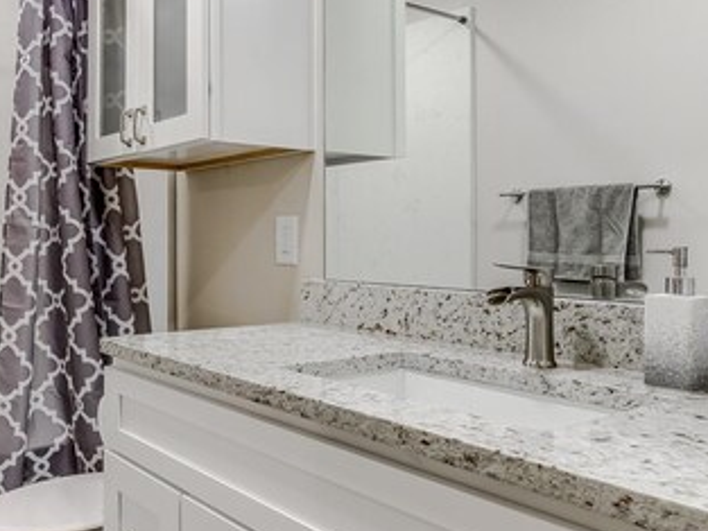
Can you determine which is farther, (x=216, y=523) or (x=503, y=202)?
(x=503, y=202)

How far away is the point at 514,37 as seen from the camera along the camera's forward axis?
134 cm

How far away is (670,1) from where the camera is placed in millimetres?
1158

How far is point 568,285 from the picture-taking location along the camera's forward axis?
1266mm

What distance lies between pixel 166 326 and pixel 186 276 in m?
0.43

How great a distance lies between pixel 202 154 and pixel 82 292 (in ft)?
1.93

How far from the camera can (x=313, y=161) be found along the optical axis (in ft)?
5.57

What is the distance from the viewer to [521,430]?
0.76 m

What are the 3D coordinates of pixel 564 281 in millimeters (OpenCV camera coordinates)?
(339, 23, 1276)

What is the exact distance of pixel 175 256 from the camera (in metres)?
2.19

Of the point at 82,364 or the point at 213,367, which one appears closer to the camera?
the point at 213,367

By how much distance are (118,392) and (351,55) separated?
898 millimetres

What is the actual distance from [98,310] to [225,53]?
3.19ft

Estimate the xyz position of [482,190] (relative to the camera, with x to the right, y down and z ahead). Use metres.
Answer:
(0.23, -0.14, 1.40)

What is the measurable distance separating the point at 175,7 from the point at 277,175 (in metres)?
0.49

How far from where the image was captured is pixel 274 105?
158 cm

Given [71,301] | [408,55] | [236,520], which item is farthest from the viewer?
[71,301]

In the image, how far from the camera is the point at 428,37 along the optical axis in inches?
56.8

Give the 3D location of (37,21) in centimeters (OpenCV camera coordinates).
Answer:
(-92, -72, 188)

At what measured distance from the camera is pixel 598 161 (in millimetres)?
1246

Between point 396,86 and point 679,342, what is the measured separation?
2.51 feet

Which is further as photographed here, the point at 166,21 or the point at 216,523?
the point at 166,21

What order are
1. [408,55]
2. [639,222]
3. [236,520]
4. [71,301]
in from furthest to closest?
[71,301] > [408,55] > [639,222] > [236,520]
